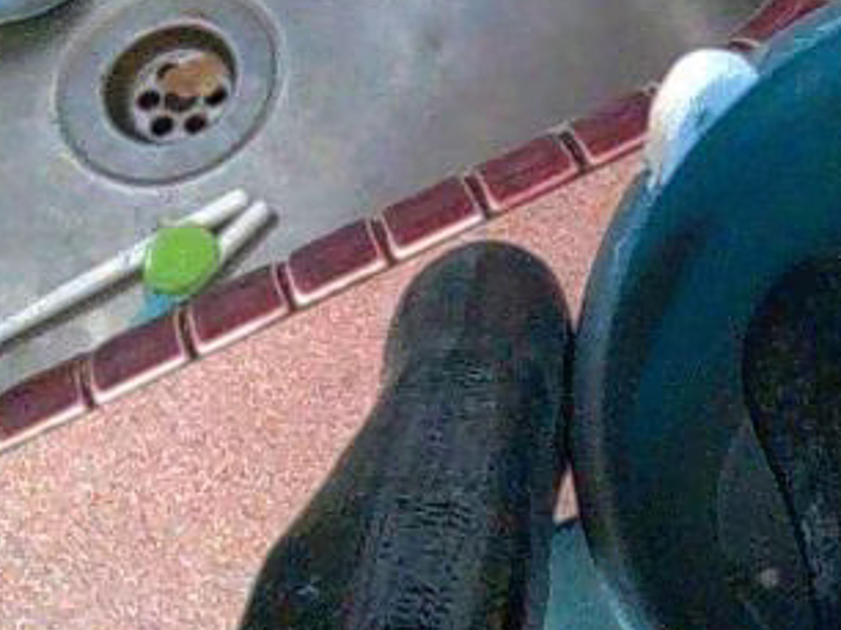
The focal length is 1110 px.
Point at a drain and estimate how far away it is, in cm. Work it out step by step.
Pixel: (163, 92)
Endpoints: (90, 165), (251, 3)
Size in pixels = √((251 − 90)² + (165 − 3)²) = 228 px
Real size ≈ 8.4 cm
Distance = focal length × real size / size in pixels = 1110 × 8.4 / 228 = 40.9 cm
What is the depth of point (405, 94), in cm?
40.1
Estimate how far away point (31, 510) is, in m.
0.192
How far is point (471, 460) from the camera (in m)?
0.069
